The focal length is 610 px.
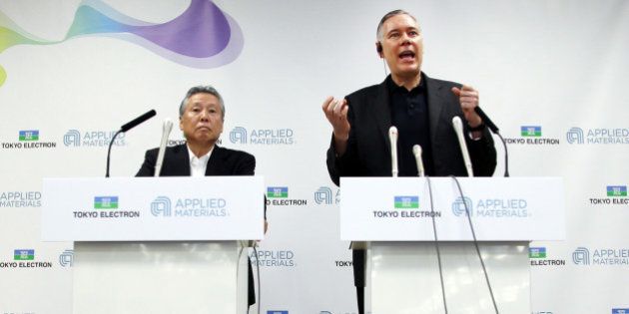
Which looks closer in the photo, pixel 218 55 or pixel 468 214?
pixel 468 214

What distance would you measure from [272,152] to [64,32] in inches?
65.1

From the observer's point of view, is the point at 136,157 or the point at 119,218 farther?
the point at 136,157

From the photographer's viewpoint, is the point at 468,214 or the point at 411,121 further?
the point at 411,121

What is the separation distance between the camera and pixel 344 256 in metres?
3.80

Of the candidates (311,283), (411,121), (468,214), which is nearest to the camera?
(468,214)

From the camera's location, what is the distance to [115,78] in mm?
4066

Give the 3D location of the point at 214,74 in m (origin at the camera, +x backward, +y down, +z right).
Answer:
(-4.04, -0.55, -0.67)

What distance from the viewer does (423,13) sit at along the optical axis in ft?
13.3

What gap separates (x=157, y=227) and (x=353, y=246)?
0.73 m

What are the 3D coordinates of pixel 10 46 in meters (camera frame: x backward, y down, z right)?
(-4.14, -0.75, -2.07)

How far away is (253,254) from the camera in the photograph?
12.6 ft

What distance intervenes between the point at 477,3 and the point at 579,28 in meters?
0.68

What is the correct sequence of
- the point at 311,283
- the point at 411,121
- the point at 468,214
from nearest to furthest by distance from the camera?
the point at 468,214
the point at 411,121
the point at 311,283

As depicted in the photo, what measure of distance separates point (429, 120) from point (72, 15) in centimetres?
269

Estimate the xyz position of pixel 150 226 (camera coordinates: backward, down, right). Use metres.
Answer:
(-1.97, 0.23, -0.53)

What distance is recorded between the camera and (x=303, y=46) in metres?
4.05

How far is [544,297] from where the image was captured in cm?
373

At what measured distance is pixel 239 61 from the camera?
405 cm

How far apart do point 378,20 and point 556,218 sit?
240cm

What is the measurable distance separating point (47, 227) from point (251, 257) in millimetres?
1937

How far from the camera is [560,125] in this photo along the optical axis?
3.88 meters

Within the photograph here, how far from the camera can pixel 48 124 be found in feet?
13.2
